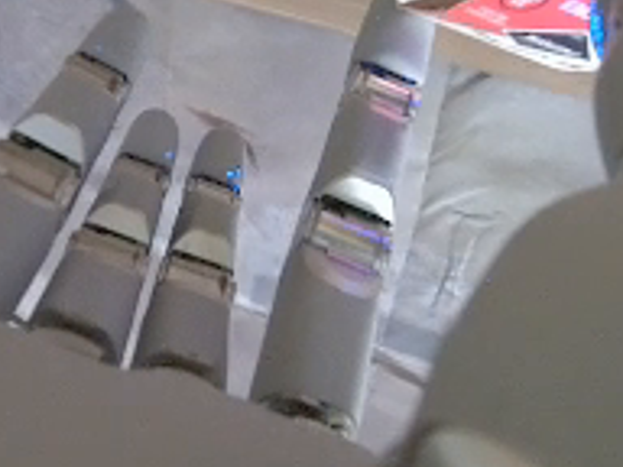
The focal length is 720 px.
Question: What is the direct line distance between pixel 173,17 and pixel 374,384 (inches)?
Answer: 10.9in

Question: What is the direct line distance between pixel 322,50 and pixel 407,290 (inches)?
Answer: 6.6in

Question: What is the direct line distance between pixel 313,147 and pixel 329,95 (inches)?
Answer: 1.4in

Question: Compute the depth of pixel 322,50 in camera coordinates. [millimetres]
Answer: 512mm

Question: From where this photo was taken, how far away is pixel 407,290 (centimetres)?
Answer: 51.6cm

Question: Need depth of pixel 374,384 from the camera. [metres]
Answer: 0.512m

